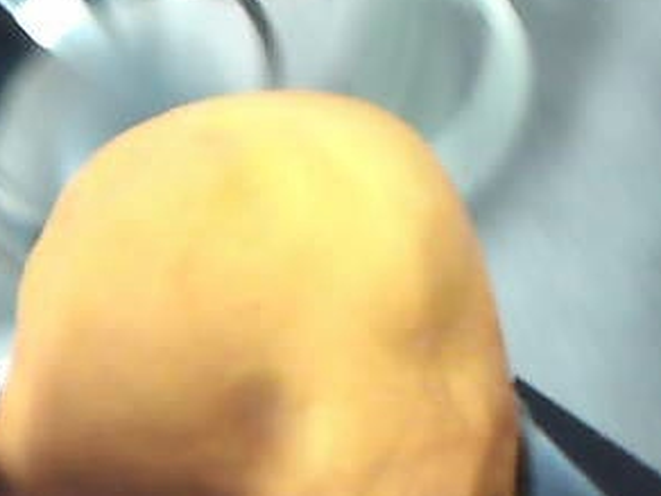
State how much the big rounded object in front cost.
I can't tell what it cost from a photo.

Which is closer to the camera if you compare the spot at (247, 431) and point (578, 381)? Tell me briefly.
The spot at (247, 431) is closer.

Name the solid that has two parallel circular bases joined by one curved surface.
A cylinder

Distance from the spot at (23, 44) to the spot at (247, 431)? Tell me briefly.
Best guess: 31.6 cm.

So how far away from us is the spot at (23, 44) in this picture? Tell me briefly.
The depth is 37.4 cm.

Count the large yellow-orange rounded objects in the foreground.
Just one

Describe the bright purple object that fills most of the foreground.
The object filling most of the foreground is yellow-orange, not purple.

